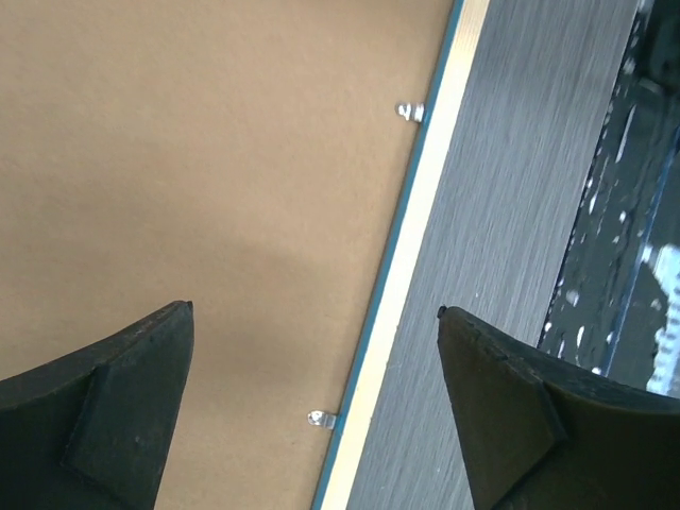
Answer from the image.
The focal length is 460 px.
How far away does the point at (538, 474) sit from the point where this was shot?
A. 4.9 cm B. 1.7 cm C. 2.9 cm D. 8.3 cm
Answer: D
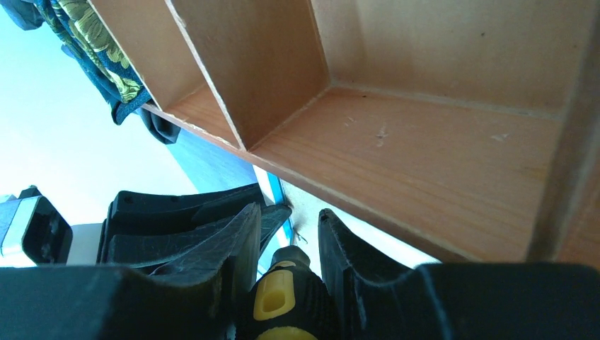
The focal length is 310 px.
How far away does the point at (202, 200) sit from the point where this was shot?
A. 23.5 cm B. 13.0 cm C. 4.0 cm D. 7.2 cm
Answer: A
